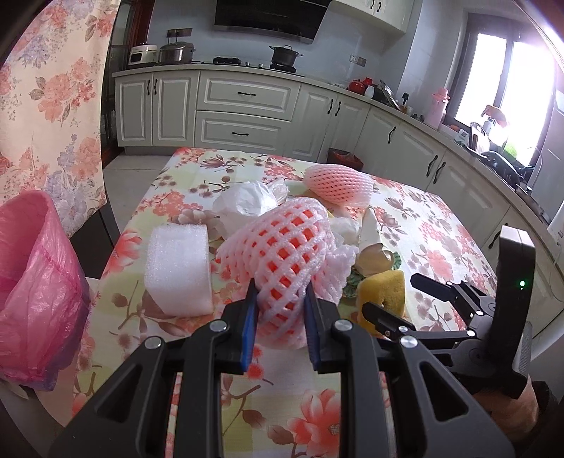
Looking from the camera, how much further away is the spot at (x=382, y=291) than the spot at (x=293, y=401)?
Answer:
about 4.1 cm
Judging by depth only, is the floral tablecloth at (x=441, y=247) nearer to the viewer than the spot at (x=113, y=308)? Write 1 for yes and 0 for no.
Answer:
0
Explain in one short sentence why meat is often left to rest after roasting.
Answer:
Resting helps the meat keep its juices when it is cut.
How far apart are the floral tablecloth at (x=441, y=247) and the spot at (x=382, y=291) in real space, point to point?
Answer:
about 31.2 cm
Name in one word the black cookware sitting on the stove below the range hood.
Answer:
Pot
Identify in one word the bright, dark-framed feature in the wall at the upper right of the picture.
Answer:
Window
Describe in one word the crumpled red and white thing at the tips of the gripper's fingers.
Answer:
Bundle
